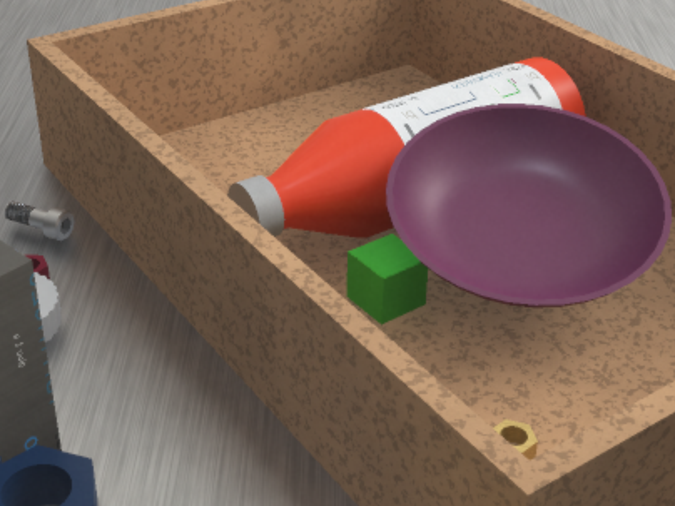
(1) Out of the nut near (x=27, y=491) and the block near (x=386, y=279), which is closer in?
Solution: That would be the nut.
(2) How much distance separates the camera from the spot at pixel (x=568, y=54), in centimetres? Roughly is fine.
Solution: Close to 60 centimeters.
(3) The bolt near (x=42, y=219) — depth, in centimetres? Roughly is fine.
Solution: Estimated at 55 centimeters.
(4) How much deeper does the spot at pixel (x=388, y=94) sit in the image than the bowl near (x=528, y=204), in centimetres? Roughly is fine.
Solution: My estimate is 17 centimeters.
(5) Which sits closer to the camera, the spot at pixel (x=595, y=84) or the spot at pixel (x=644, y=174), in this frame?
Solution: The nearer one is the spot at pixel (x=644, y=174).
